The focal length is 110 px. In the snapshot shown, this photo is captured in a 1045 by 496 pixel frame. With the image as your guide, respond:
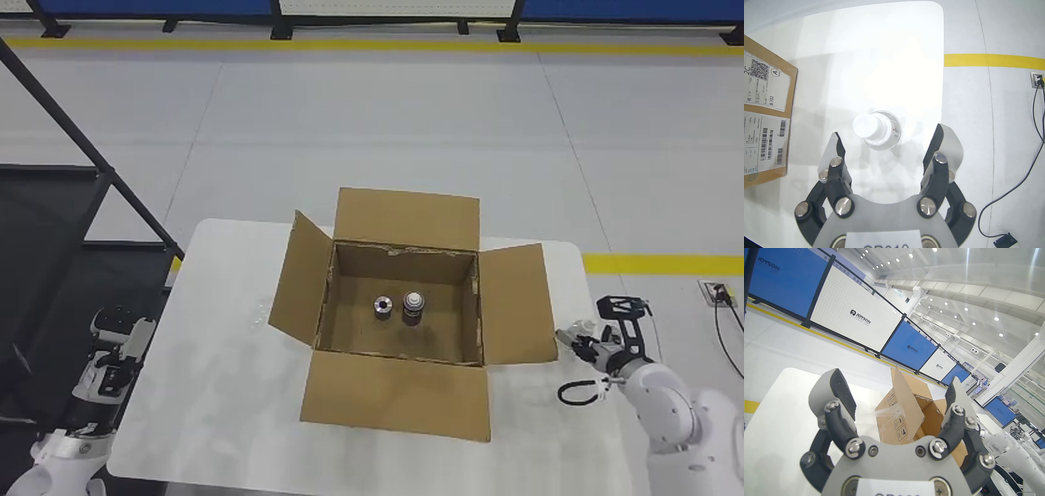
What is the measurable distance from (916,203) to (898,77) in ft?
0.642

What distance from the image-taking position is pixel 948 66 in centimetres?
78.9

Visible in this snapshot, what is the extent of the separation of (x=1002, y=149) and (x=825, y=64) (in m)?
1.037

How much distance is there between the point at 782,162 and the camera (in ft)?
0.737

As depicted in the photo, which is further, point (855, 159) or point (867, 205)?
point (855, 159)

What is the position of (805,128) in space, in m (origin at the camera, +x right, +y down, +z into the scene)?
(-0.172, 0.009, 0.230)

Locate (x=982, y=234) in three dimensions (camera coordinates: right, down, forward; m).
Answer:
(0.618, 0.722, 0.673)

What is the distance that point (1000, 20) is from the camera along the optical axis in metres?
0.792

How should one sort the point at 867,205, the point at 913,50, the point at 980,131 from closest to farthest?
the point at 867,205
the point at 913,50
the point at 980,131

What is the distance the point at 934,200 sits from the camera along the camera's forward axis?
6.2cm

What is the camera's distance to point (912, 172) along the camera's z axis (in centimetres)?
19.3

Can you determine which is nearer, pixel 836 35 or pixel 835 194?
pixel 835 194

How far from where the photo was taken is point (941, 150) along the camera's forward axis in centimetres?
8.6

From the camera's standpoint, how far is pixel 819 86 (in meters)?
0.233

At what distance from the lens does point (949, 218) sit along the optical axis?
67 millimetres

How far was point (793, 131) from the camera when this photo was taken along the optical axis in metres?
0.232

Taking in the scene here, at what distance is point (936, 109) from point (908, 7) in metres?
0.220

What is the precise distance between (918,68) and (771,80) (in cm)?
26.1

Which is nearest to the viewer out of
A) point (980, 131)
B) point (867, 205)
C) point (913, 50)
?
point (867, 205)

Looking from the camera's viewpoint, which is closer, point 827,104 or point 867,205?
point 867,205

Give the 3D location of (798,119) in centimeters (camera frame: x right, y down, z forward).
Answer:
(-19.1, -1.0, 23.3)

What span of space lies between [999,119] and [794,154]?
106.4cm

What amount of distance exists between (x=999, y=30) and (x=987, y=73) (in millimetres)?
426
